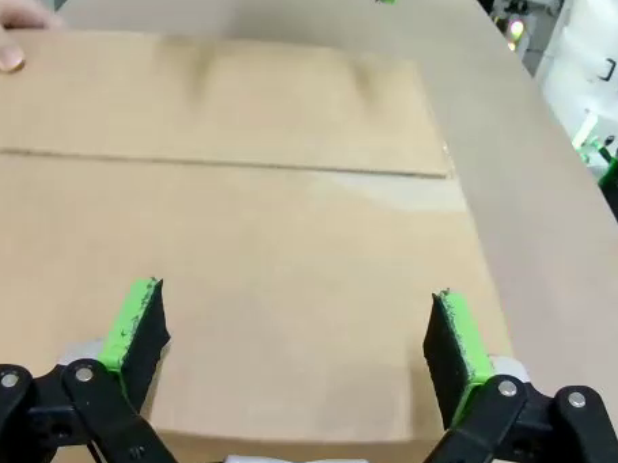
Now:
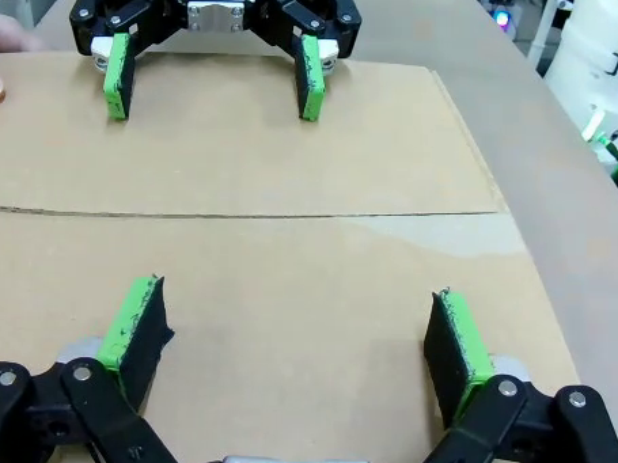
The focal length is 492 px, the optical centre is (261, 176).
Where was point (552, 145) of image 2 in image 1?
[535, 141]
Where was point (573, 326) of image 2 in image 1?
[538, 306]
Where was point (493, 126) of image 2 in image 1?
[479, 120]
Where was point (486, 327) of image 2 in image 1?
[419, 268]
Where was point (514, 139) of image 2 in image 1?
[498, 133]
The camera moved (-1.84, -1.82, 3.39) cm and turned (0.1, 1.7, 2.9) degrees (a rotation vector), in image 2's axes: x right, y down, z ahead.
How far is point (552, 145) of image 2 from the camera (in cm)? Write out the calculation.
Match in image 1: (535, 141)
Lens distortion: too large to triangulate
Depth by eye ≈ 41.6 cm
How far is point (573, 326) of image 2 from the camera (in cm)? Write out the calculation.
Match in image 1: (538, 306)
Lens distortion: too large to triangulate
Depth by eye ≈ 27.3 cm
